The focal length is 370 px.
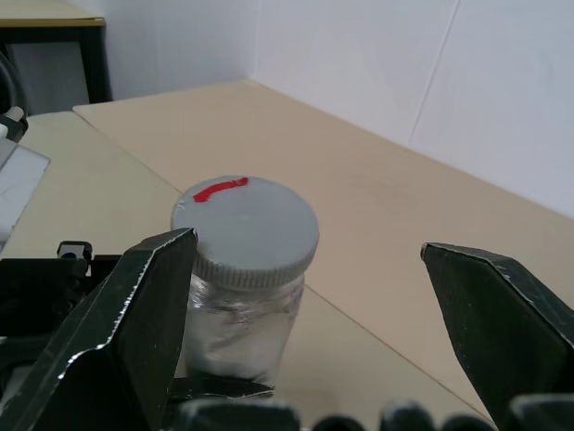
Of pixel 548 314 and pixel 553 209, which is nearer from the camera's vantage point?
pixel 548 314

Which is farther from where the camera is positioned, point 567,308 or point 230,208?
point 230,208

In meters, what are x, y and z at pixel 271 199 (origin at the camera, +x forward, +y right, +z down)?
(0.124, -0.005, -0.005)

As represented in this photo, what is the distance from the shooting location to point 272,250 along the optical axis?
0.372ft

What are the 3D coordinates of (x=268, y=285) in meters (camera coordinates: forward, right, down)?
(0.111, -0.006, 0.021)

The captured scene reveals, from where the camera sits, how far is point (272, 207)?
4.80 inches

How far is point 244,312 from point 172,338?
0.04 m

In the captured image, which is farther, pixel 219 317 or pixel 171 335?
pixel 219 317

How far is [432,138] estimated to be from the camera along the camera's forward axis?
0.62m

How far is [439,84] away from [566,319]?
604 mm

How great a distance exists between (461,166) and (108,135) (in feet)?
1.82

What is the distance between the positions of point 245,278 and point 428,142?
597 millimetres

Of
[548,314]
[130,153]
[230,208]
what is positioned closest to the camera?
[548,314]

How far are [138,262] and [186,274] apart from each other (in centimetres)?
2.2

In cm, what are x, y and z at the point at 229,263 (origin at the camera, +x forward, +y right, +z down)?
(10.0, -1.6, 1.3)

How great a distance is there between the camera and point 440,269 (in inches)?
3.62

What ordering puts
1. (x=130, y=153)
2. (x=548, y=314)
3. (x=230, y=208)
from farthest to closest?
(x=130, y=153), (x=230, y=208), (x=548, y=314)

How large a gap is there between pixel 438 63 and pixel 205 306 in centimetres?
59.6

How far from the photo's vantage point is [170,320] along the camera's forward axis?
0.253 ft

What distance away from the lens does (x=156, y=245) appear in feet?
0.25

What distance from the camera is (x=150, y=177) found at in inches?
17.50

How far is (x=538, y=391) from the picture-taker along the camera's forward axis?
6.3cm

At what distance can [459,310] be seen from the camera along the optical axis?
84 millimetres
